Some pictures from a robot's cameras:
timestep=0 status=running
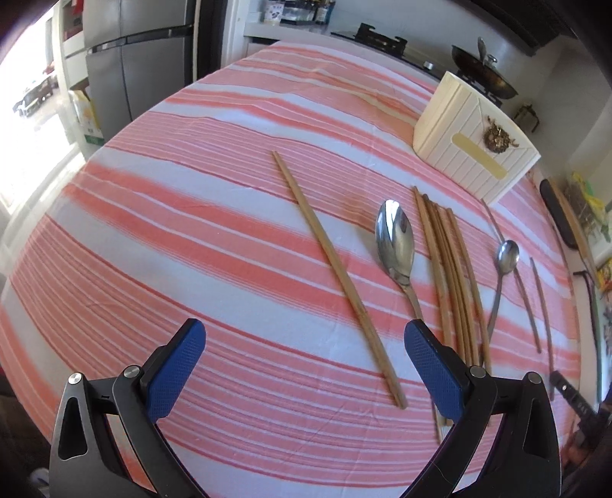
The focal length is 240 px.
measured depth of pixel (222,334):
125 mm.
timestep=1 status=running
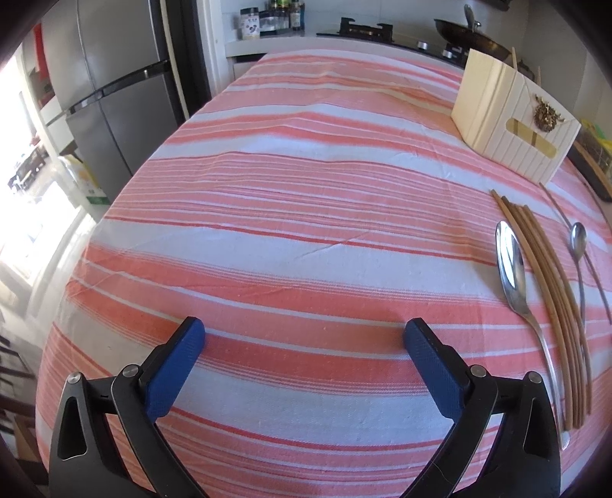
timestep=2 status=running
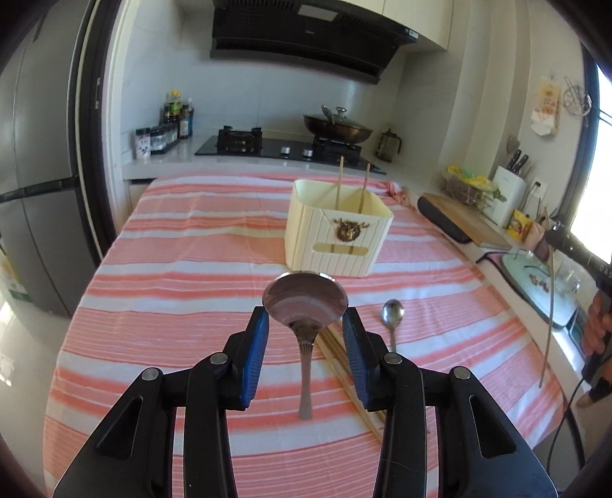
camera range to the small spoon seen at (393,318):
329 mm.
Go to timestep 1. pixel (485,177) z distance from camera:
178 mm.
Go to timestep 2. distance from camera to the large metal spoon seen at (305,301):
122 mm.
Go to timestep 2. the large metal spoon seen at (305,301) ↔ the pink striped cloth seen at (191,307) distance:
238 mm.
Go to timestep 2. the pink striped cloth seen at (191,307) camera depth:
295 mm.
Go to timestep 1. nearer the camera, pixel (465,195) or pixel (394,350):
Pixel (394,350).
